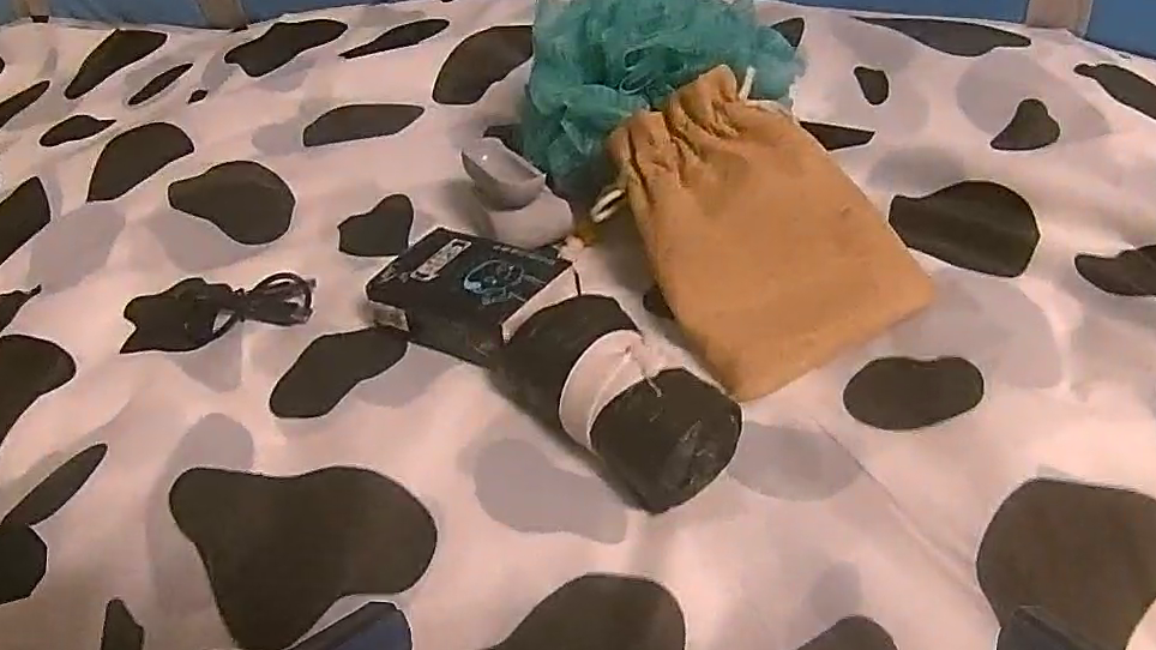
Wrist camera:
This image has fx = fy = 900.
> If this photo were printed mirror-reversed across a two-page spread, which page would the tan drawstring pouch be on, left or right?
Left
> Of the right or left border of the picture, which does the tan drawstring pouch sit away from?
Left
